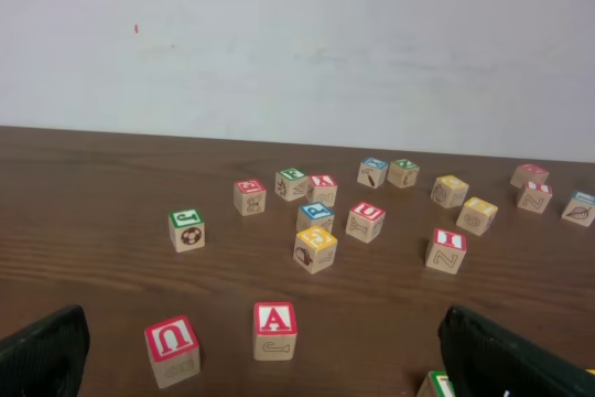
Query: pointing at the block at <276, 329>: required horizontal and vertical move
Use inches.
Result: 0.4 inches right / 4.9 inches down
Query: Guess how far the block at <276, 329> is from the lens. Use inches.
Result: 10.1 inches
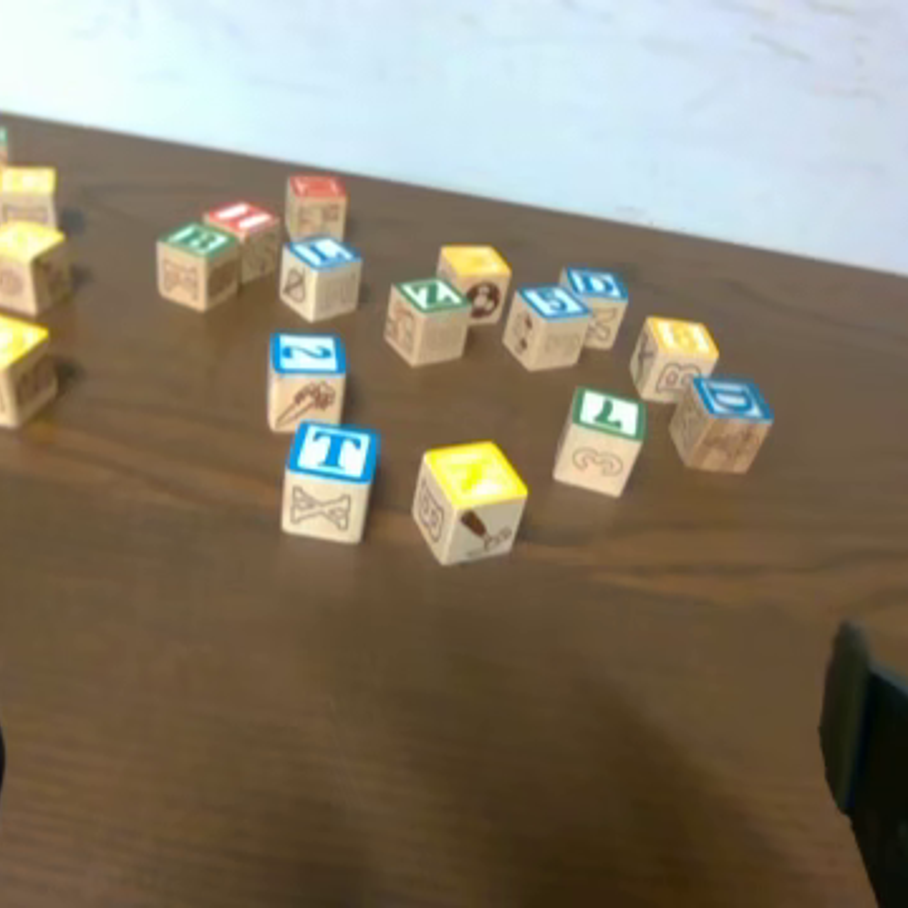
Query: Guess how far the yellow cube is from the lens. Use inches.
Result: 11.0 inches
